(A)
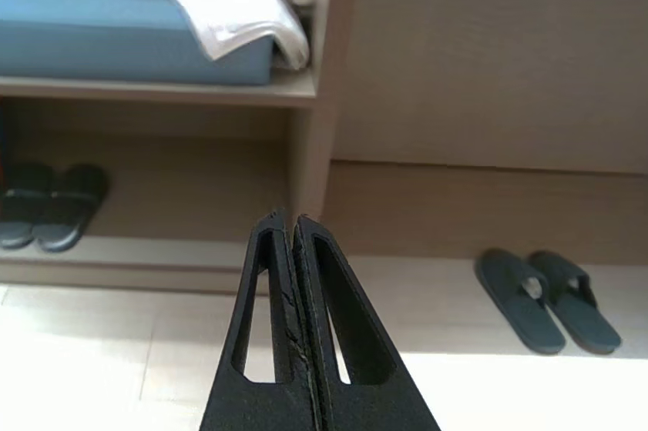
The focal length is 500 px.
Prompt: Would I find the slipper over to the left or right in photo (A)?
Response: right

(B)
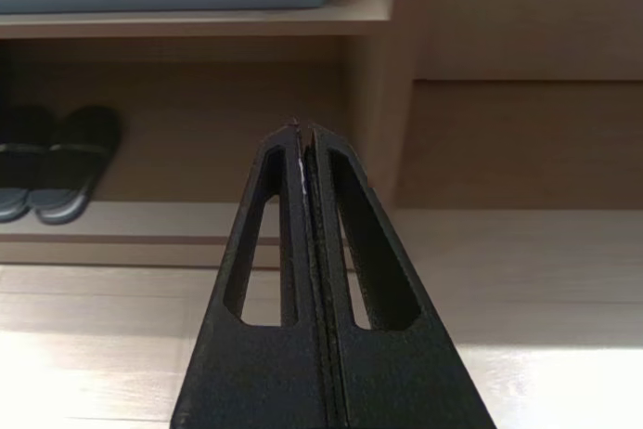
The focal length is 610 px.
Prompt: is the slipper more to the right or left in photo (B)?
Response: left

